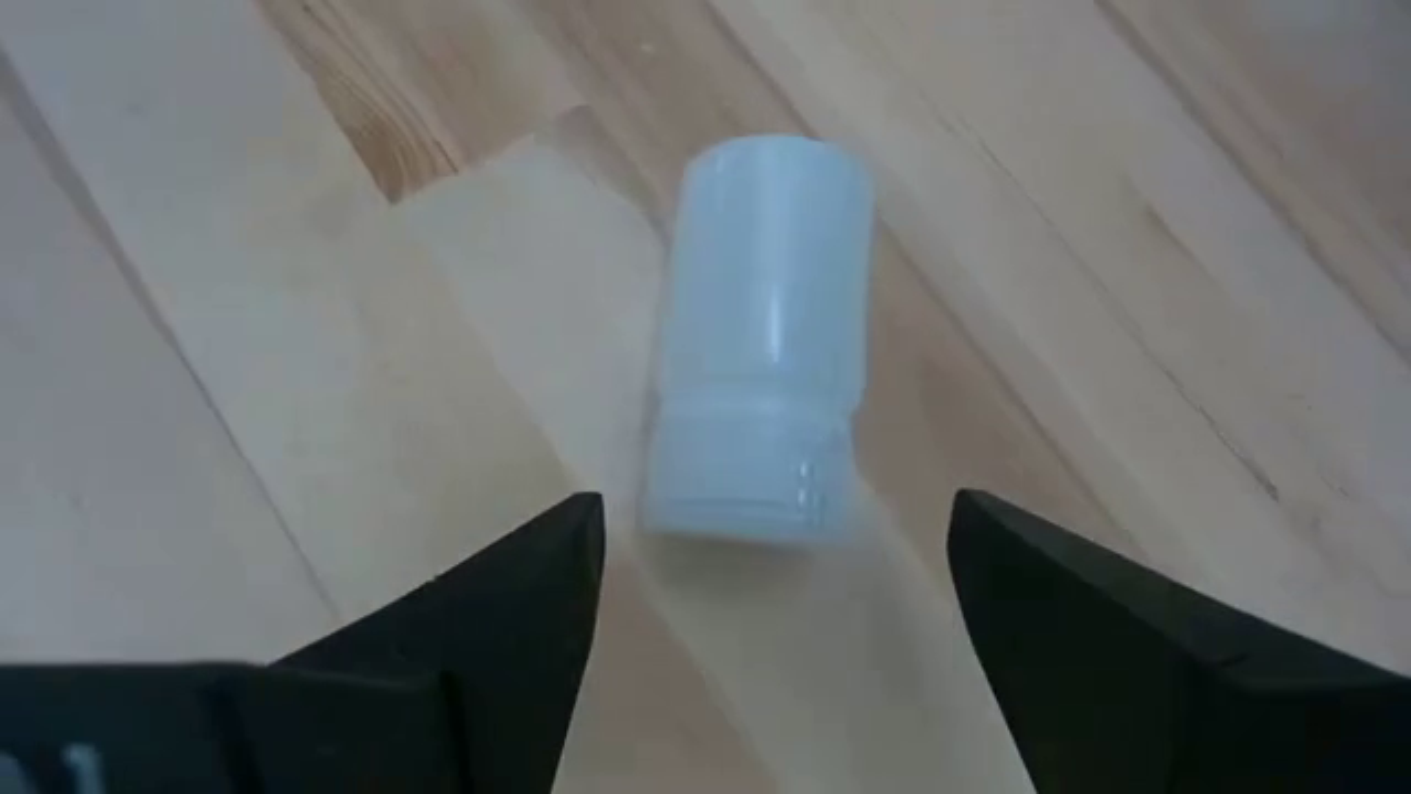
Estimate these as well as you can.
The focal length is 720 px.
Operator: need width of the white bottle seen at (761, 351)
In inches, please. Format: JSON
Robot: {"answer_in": 1.3}
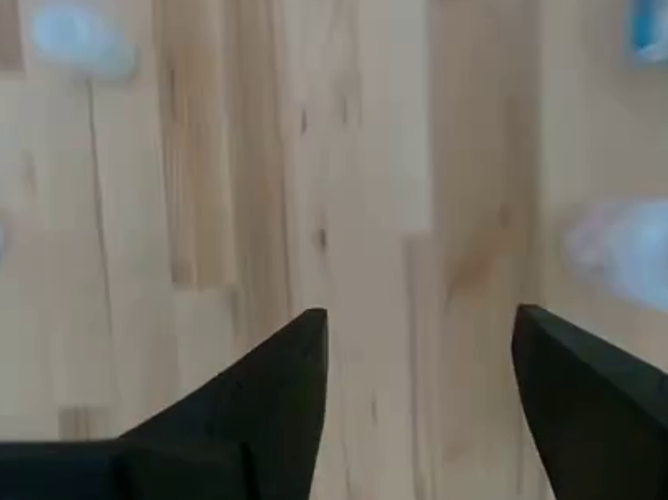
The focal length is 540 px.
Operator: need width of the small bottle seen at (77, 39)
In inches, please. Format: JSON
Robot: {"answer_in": 1.4}
